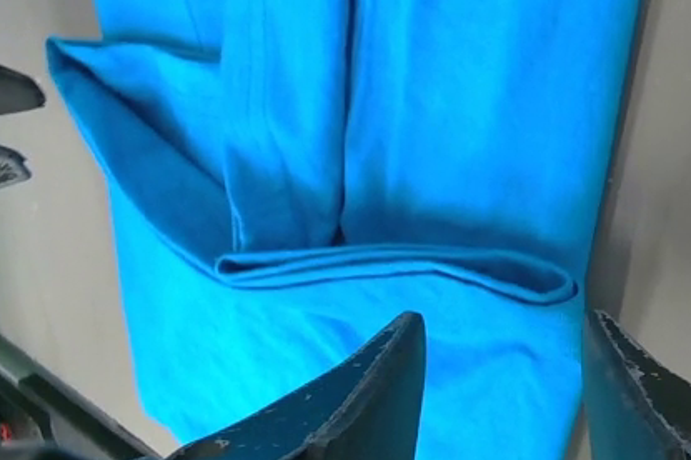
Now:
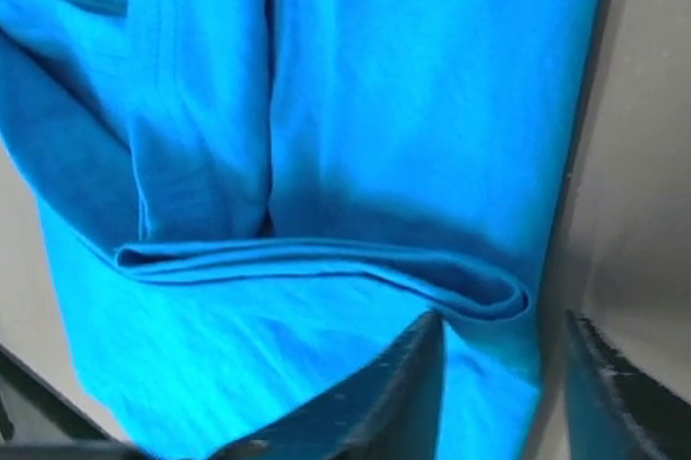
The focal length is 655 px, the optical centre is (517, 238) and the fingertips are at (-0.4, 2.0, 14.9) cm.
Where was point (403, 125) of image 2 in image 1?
[465, 144]
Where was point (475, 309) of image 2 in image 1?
[531, 298]
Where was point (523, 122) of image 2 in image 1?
[571, 137]
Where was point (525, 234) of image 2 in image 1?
[573, 232]
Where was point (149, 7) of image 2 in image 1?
[241, 53]
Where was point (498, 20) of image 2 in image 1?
[549, 54]
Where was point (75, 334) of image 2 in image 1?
[142, 356]
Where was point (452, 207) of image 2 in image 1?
[506, 212]
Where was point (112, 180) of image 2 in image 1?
[200, 204]
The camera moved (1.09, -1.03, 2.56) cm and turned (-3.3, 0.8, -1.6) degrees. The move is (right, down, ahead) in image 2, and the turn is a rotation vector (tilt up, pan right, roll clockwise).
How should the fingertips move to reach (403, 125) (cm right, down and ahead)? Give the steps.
In image 1: (465, 144)
Lens distortion: small
Without the rotation = (465, 144) rotated by (3.3, -0.8, 1.6) degrees = (458, 103)
Shift in x = 458 − 403 = 55 px
Pixels from centre = 458 − 517 = -59 px
Depth = (focal length × move right − pixels from centre × move ahead) ÷ shift = (655 × 1.09 − (-59) × 2.56) ÷ 55 = (713.95 − (-151.04)) ÷ 55 = 864.99 ÷ 55 = 15.7 cm
Right of the camera = (x − centre x) × depth ÷ focal length = (403 − 517) × 15.7 ÷ 655 = -2.7 cm
Down from the camera = (y − centre y) × depth ÷ focal length = (125 − 238) × 15.7 ÷ 655 = -2.7 cm
From the fingertips = (right, down, depth) − fingertips = (-2.7, -2.7, 15.7) − (-0.4, 2.0, 14.9) = (-2.3, -4.7, 0.8) cm
Is that point where the fingertips would close? no
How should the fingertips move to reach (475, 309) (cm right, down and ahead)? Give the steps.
In image 1: (531, 298)
Lens distortion: small
Without the rotation = (531, 298) rotated by (3.3, -0.8, 1.6) degrees = (521, 260)
Shift in y = 260 − 309 = -49 px
Pixels from centre = 260 − 238 = 22 px
Depth = (focal length × move down − pixels from centre × move ahead) ÷ shift = (655 × (-1.03) − 22 × 2.56) ÷ (-49) = (-674.65 − 56.32) ÷ (-49) = -730.97 ÷ (-49) = 14.9 cm
Right of the camera = (x − centre x) × depth ÷ focal length = (475 − 517) × 14.9 ÷ 655 = -1.0 cm
Down from the camera = (y − centre y) × depth ÷ focal length = (309 − 238) × 14.9 ÷ 655 = 1.6 cm
From the fingertips = (right, down, depth) − fingertips = (-1.0, 1.6, 14.9) − (-0.4, 2.0, 14.9) = (-0.6, -0.4, 0.0) cm
Is that point where the fingertips would close? yes
